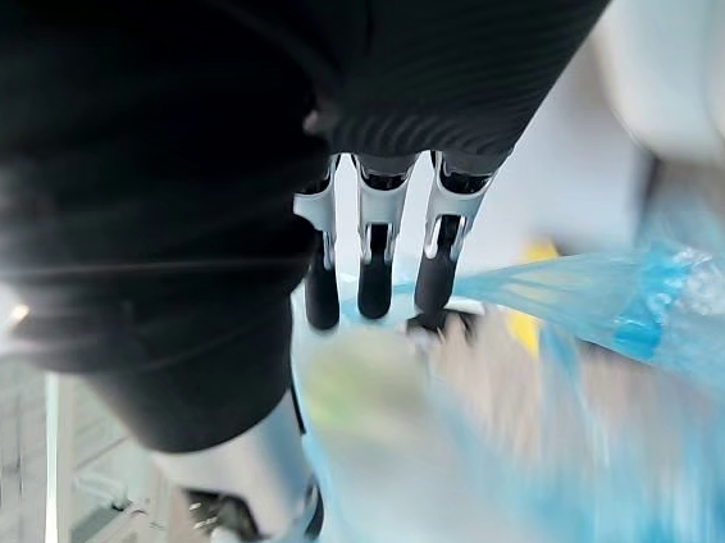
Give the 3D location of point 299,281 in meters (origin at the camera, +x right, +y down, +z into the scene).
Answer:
(-0.011, 0.002, 0.069)

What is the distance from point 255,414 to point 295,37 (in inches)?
2.32

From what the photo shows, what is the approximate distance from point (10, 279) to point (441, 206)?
118mm

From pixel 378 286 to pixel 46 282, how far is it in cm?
11.9

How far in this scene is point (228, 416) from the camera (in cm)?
6.5

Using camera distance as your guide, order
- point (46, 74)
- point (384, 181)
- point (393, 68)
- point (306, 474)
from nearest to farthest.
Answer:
1. point (46, 74)
2. point (393, 68)
3. point (306, 474)
4. point (384, 181)

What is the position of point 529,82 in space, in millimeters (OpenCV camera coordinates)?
(29, -32, 69)

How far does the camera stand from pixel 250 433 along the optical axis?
0.069 meters

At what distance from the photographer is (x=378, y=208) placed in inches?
5.32

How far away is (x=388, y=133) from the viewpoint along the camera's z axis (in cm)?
7.4

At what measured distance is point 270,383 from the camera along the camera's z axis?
0.228ft

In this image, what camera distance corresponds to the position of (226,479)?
6.8 cm

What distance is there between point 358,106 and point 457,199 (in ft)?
0.256

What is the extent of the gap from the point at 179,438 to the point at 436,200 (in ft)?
0.355

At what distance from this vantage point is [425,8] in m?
0.049

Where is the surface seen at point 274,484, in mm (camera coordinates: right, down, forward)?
(-17, 42, 73)

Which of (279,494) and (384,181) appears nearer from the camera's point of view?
(279,494)

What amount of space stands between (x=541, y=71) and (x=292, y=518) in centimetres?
9.5

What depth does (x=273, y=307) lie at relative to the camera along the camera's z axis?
0.064 m

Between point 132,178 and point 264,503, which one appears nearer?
point 132,178

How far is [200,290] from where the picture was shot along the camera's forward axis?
5.3 centimetres

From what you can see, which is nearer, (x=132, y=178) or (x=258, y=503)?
(x=132, y=178)

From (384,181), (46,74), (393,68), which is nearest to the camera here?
(46,74)
